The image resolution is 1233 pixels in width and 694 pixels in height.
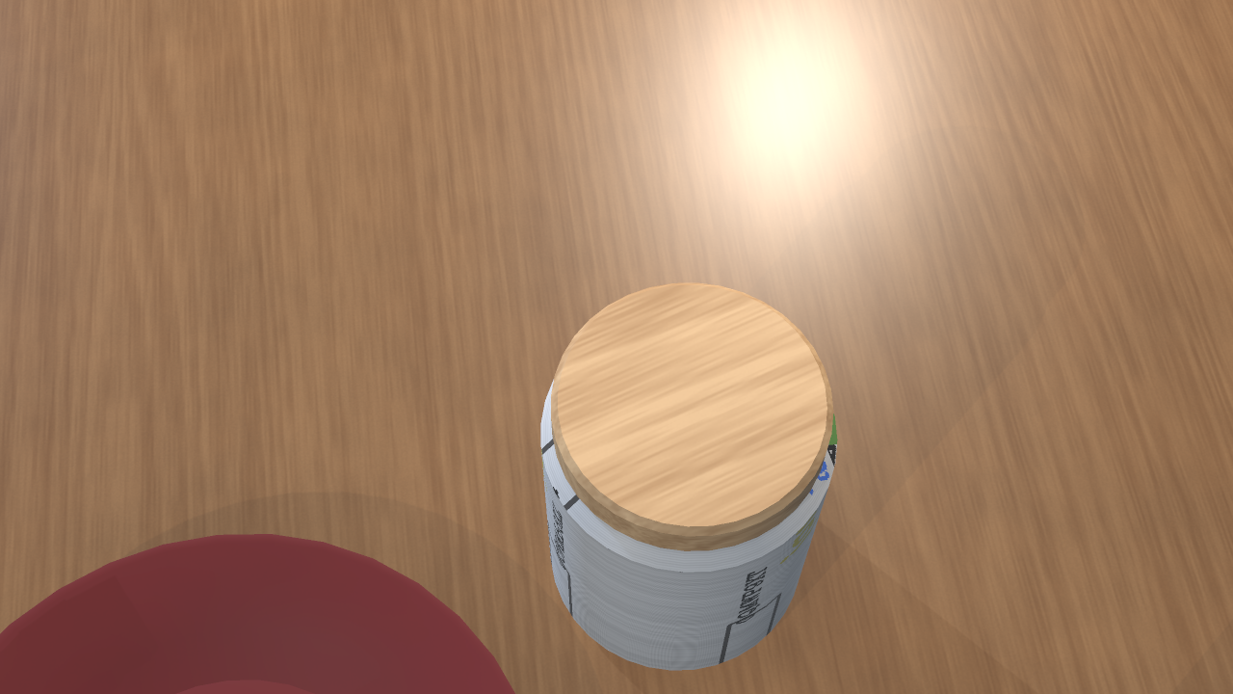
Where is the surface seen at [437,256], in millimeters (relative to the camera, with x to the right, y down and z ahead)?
(-69, -35, 590)

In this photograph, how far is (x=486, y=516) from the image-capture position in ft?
1.767

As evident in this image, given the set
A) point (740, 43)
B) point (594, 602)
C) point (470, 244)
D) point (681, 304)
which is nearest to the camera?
point (681, 304)

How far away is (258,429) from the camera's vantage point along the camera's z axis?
1.818ft

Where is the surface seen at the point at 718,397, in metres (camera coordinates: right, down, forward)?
(0.028, 0.014, 0.429)

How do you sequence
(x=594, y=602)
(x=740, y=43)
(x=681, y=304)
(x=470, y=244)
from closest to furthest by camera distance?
1. (x=681, y=304)
2. (x=594, y=602)
3. (x=470, y=244)
4. (x=740, y=43)

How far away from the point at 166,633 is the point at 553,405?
17.1 centimetres

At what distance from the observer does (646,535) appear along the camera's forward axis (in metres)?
0.416

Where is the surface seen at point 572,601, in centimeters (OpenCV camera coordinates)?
(-1.4, 8.3, 50.0)

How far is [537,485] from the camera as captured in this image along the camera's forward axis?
54.4cm

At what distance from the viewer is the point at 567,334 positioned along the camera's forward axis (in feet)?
1.882

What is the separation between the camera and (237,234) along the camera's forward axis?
1.949 feet

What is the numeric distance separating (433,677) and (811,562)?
135 millimetres

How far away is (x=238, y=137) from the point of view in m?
0.616

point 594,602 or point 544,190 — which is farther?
point 544,190

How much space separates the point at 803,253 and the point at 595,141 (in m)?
0.096

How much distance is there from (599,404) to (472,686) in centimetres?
11.9

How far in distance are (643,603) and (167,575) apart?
16.5 centimetres

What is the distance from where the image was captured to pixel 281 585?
20.00 inches

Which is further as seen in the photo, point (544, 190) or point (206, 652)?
point (544, 190)

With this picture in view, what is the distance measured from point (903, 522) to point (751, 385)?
0.135 m

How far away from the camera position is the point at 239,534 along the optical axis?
1.673 ft
